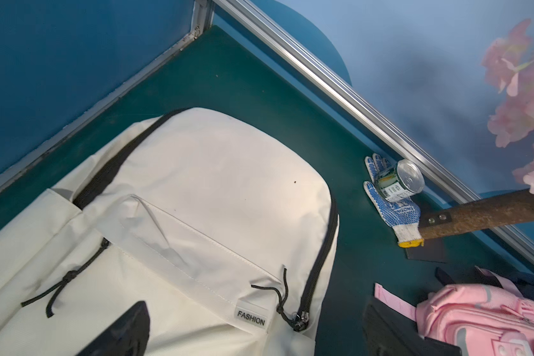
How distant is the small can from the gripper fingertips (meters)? 0.449
